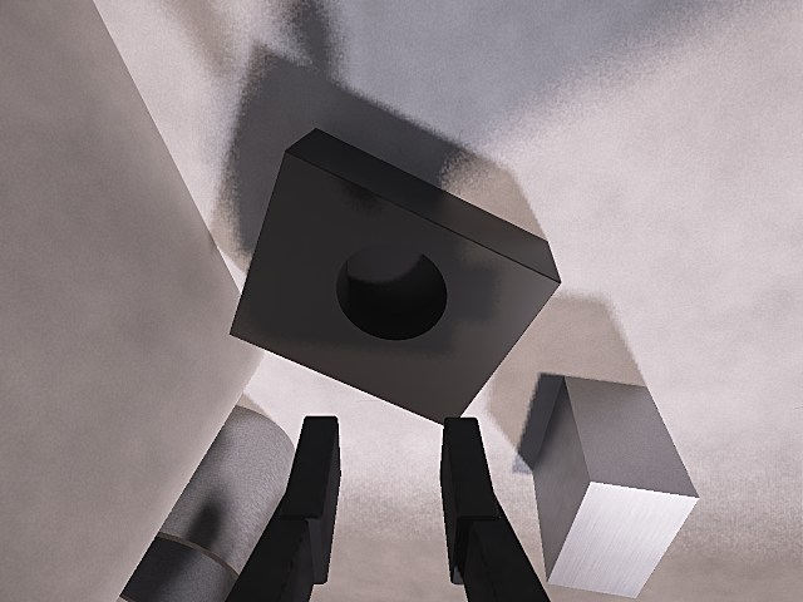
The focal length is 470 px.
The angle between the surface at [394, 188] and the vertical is 0°.
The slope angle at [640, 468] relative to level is 90°.
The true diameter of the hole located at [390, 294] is 4.4 cm.
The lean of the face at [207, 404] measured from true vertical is 0°.
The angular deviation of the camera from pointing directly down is 32°.
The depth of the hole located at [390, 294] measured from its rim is 2.0 cm.
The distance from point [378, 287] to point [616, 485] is 12.4 cm.
